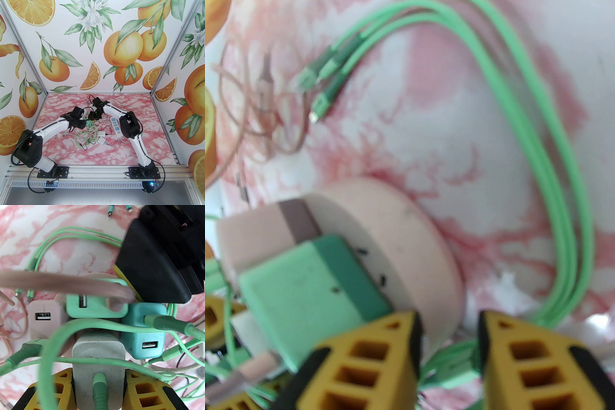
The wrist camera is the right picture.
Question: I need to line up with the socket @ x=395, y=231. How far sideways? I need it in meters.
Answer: Compared with the fingertips, the socket @ x=395, y=231 sits off to the side by 0.022 m left.

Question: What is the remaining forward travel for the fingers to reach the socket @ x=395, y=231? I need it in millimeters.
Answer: The forward offset of the socket @ x=395, y=231 from the gripper's fingertips along the tool axis is 24 mm.

